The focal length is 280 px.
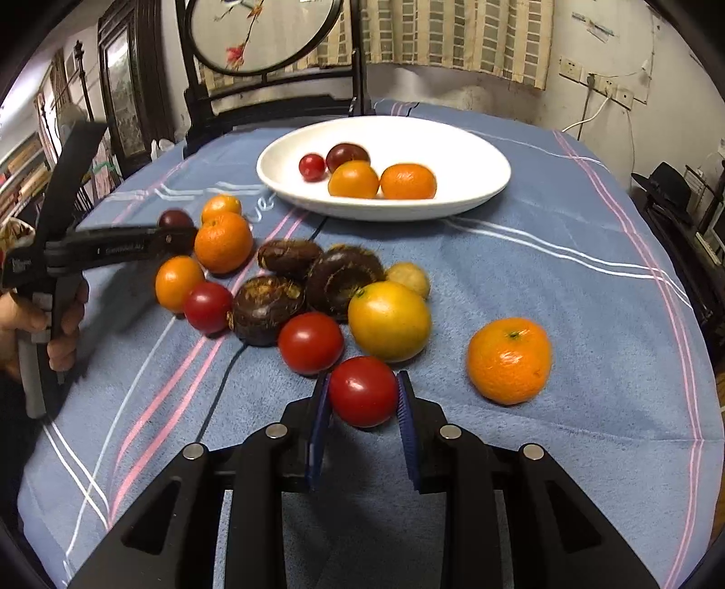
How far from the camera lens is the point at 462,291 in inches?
6.59

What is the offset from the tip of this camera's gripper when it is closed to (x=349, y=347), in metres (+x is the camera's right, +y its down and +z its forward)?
(-0.009, -0.016, 0.016)

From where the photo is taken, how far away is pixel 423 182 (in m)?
0.188

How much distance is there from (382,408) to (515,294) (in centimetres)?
12.1

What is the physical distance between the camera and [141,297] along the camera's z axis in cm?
17.8

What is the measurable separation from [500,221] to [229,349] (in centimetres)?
22.9

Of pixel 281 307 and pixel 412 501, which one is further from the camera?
pixel 281 307

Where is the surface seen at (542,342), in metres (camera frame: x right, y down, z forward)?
(0.081, 0.016, 0.108)

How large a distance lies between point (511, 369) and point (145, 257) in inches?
8.67

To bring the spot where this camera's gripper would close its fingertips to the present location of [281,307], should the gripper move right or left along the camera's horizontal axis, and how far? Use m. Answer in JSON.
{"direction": "left", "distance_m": 0.043}

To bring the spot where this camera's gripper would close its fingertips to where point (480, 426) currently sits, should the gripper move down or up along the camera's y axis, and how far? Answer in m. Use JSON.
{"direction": "down", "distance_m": 0.020}

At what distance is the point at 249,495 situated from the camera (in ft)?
0.162

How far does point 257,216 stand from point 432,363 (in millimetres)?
195

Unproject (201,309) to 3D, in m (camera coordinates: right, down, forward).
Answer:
(-0.093, 0.001, 0.140)

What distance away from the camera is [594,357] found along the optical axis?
129mm

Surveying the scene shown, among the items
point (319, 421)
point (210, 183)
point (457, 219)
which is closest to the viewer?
point (319, 421)

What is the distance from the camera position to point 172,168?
365mm

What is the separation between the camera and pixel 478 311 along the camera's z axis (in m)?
0.157

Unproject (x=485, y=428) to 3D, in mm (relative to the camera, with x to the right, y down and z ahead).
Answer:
(57, 57, 114)

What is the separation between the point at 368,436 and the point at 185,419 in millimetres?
99

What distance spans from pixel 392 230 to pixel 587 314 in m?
0.159

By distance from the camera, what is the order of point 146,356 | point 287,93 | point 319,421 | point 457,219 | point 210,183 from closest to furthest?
1. point 319,421
2. point 146,356
3. point 457,219
4. point 210,183
5. point 287,93

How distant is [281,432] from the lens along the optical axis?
7.5 cm

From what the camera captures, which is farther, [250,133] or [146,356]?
[250,133]

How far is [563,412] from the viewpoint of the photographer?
0.111 m

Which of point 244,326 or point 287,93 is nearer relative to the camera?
point 244,326

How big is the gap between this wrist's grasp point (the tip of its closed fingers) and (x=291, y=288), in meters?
0.064
